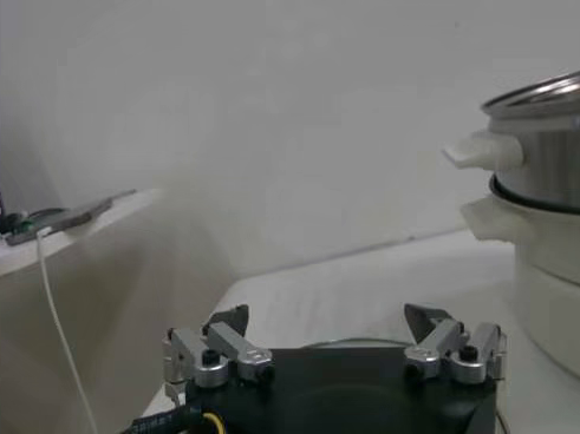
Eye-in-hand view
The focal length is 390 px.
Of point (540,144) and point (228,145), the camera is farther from point (228,145).
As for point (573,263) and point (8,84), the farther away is point (8,84).
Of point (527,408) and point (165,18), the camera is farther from point (165,18).
